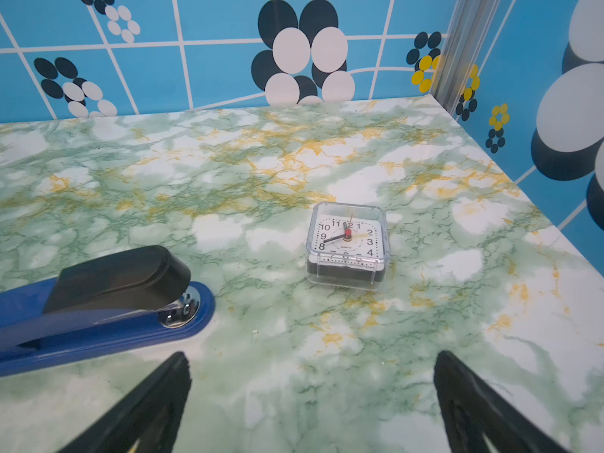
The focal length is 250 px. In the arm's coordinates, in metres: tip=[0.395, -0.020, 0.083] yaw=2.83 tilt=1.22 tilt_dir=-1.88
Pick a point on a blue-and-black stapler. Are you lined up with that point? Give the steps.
Blue-and-black stapler: at (125, 301)
Where the gripper would land, going straight down: (299, 405)
Offset right in the image ≈ -0.095 m
Offset up in the image ≈ 0.037 m
Image right, in the arm's axes = (cos(yaw), sin(yaw)) = (cos(2.83), sin(2.83)) = (-0.952, 0.307)
Image up, in the arm's axes = (-sin(yaw), cos(yaw)) = (-0.307, -0.952)
Move = offset right × image right + offset up × image up = -0.095 × (-0.952, 0.307) + 0.037 × (-0.307, -0.952) = (0.079, -0.064) m
Target = tip + move = (0.395, -0.020) + (0.079, -0.064) = (0.474, -0.084) m
Distance to move = √(0.079² + (-0.064)²) = 0.102 m
Lined up (within 0.02 m)? 0.102 ≥ 0.02, so no
